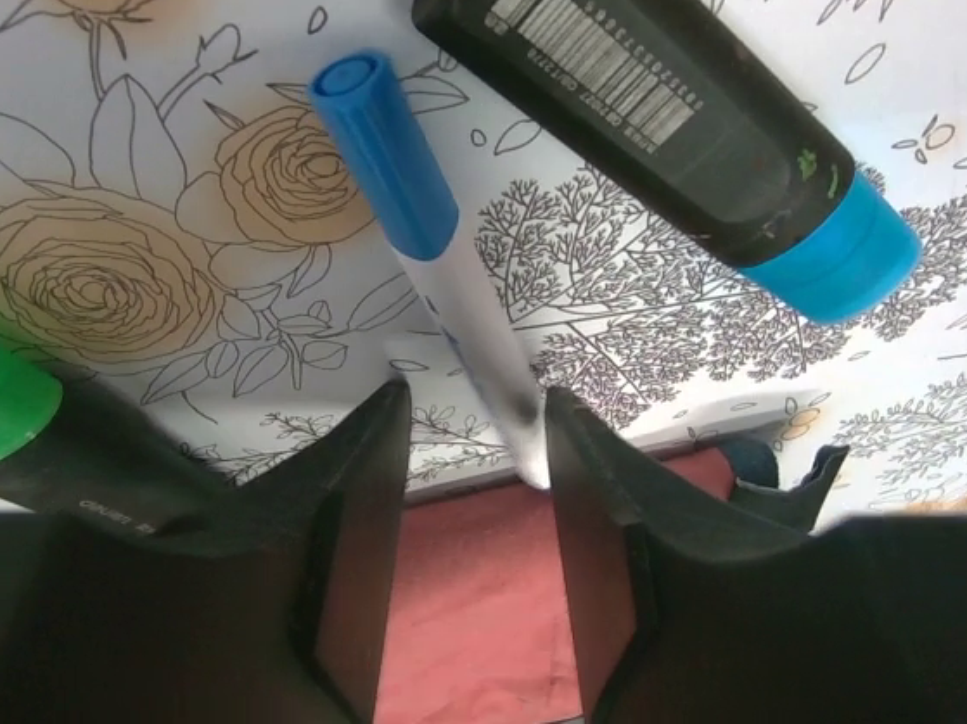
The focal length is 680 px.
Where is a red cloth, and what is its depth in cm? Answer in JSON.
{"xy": [478, 650], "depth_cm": 19.3}
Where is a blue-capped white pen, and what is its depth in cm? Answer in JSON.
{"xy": [358, 97], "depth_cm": 8.8}
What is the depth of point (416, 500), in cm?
18.4
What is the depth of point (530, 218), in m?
0.12
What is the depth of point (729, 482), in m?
0.18
